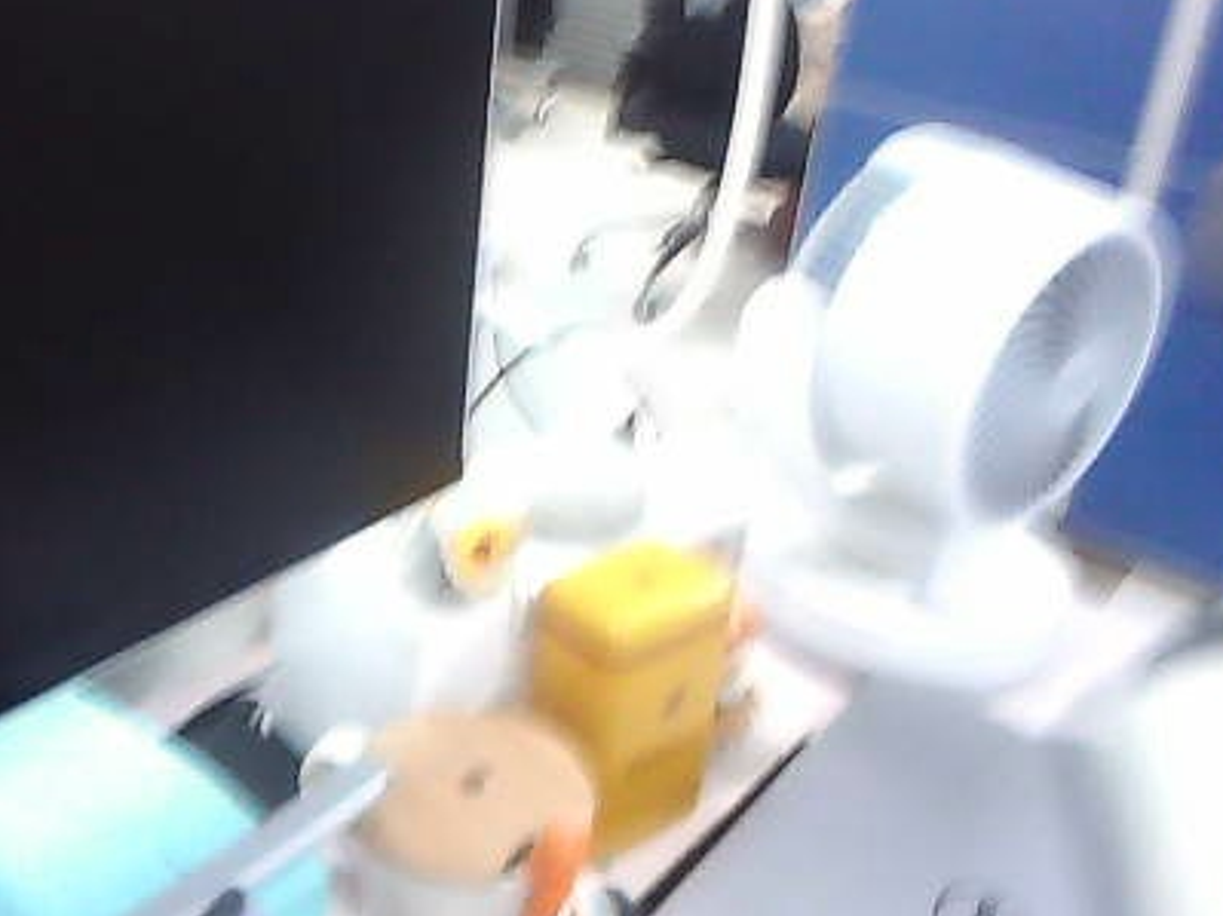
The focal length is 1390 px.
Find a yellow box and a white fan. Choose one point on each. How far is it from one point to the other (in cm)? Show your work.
Yellow box: pixel (632, 632), depth ~ 62.7 cm
White fan: pixel (945, 356), depth ~ 74.8 cm
Difference across the image ~ 21.4 cm
Depth difference = 74.8 - 62.7 = 12.1 cm
Distance = sqrt(difference across the image**2 + depth difference**2) = sqrt(21.4**2 + 12.1**2) = 24.6 cm
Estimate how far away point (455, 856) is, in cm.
54.9
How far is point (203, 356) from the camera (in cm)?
46.7
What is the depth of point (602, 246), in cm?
381.4
